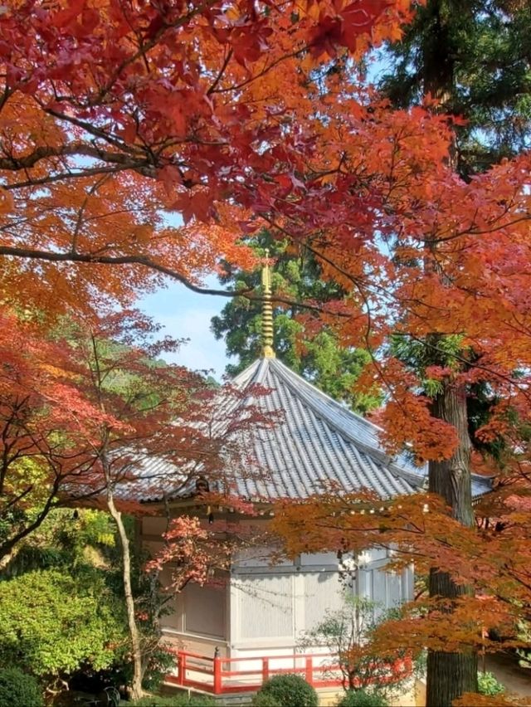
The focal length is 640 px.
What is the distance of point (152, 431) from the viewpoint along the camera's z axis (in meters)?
7.17

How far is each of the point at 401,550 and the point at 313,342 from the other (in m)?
16.0

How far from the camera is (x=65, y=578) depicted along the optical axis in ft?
27.1

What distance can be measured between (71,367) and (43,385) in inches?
54.3

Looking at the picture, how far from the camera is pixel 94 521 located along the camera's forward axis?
37.8ft

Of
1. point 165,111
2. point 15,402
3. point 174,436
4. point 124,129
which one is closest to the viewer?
point 165,111

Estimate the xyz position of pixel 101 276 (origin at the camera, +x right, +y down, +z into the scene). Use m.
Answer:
(-1.37, -0.64, 5.36)

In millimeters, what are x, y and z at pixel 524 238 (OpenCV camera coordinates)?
(1508, -668, 3736)

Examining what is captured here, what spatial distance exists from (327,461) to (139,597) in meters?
3.46

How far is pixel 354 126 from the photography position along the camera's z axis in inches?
124

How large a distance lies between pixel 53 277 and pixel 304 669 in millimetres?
6585

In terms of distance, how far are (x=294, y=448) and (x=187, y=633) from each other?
3.22 meters

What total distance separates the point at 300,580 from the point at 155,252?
6.14 meters

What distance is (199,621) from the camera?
9641mm

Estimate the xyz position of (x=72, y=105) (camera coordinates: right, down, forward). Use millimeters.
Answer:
(-689, -884, 2293)

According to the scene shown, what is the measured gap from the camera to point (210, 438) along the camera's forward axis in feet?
25.5

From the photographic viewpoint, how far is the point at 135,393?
7.23 metres

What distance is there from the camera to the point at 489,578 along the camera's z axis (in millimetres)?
3424

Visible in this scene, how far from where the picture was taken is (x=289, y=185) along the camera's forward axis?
92.0 inches

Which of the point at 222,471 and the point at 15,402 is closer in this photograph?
the point at 15,402

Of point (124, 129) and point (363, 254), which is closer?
point (124, 129)

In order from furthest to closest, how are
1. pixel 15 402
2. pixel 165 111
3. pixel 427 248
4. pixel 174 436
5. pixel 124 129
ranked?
pixel 174 436
pixel 15 402
pixel 427 248
pixel 124 129
pixel 165 111

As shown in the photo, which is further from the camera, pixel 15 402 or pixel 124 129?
pixel 15 402
